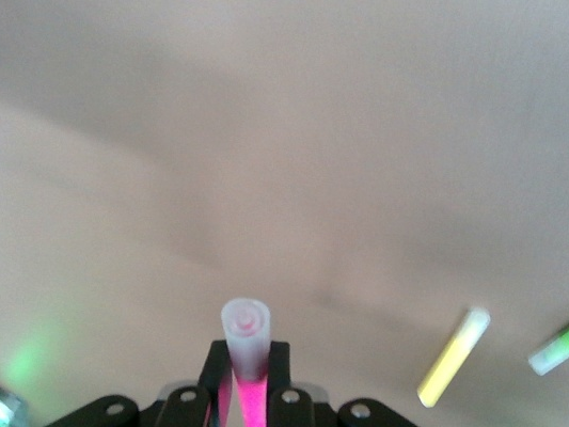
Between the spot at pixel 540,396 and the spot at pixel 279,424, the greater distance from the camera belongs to the spot at pixel 540,396.
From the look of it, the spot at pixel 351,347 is 38.3 cm from the camera.
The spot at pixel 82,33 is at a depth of 24.4 cm.
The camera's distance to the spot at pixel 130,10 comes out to 23.4 cm.
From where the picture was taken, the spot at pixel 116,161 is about 29.4 cm away.
